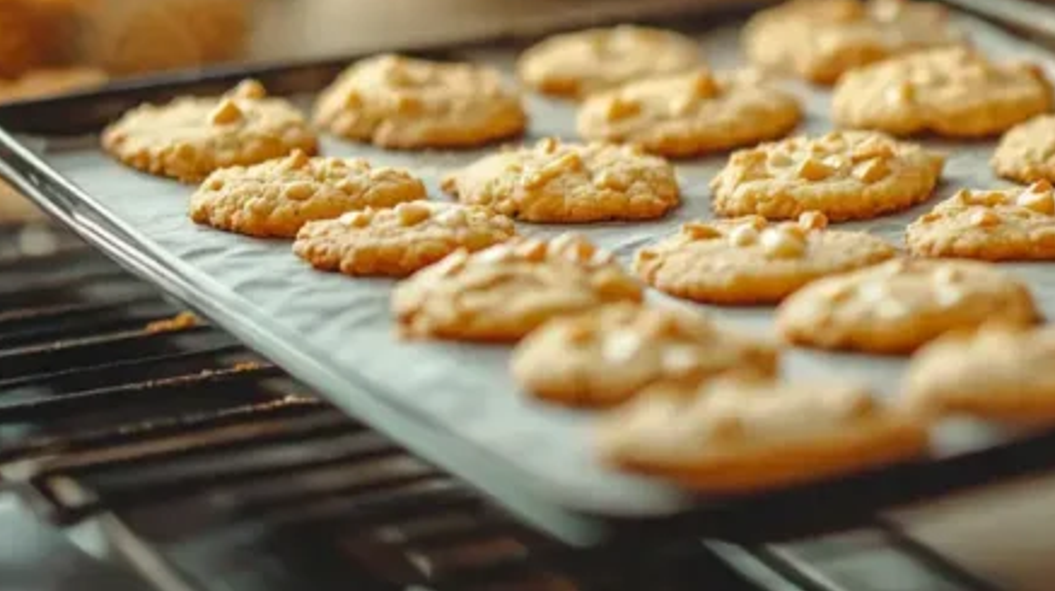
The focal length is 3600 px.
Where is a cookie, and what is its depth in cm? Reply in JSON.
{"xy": [756, 432], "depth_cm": 90.3}
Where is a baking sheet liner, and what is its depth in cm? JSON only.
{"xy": [568, 432], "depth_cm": 95.2}
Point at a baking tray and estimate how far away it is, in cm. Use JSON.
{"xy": [554, 437], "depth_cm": 95.1}
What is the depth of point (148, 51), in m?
1.453
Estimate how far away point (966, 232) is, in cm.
109.1
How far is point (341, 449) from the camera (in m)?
1.038
